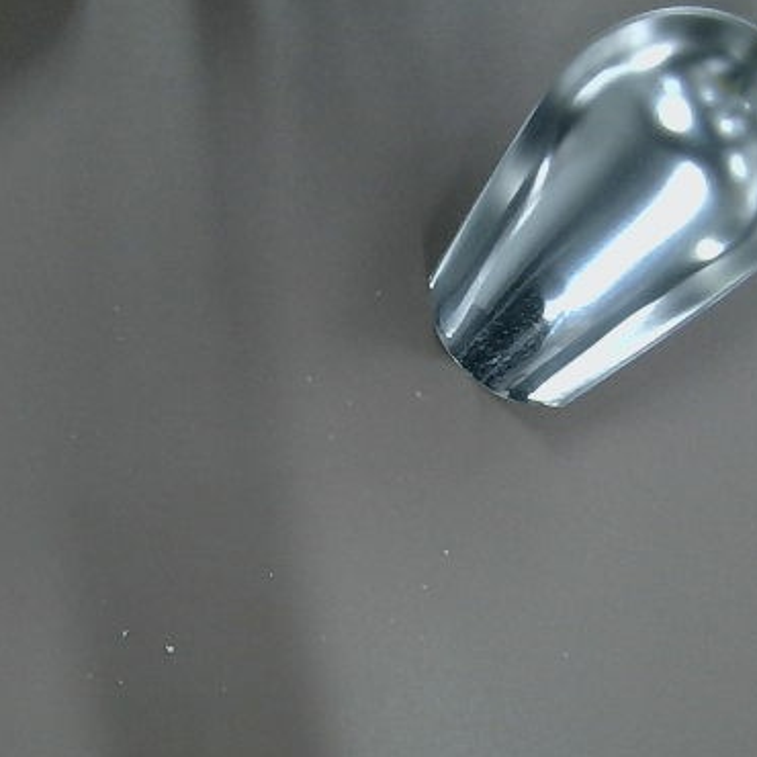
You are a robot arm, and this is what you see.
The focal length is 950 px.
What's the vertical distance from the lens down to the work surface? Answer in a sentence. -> It's 37.8 cm up.
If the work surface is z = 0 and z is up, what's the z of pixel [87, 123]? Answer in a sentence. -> It's 0.0 cm up.
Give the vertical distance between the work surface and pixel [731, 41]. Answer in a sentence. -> Its height is 3.5 cm.
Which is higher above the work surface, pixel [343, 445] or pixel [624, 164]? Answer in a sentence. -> It's pixel [624, 164].
